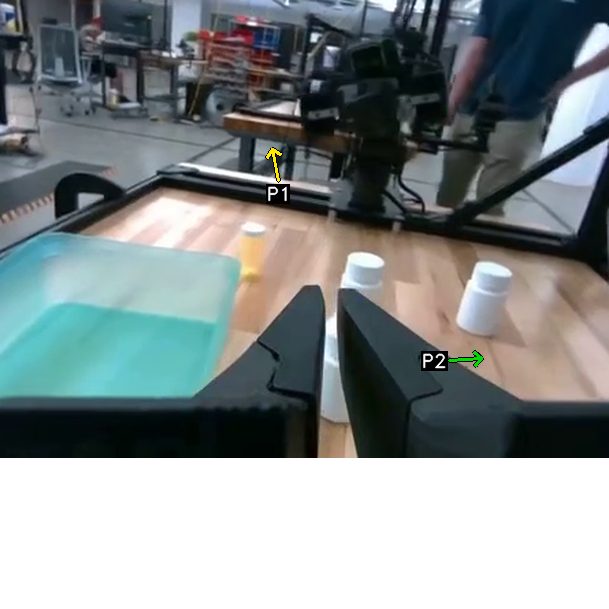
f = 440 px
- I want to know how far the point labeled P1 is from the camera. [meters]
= 2.402
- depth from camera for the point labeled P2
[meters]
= 0.435
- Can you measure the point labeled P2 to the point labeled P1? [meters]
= 2.071
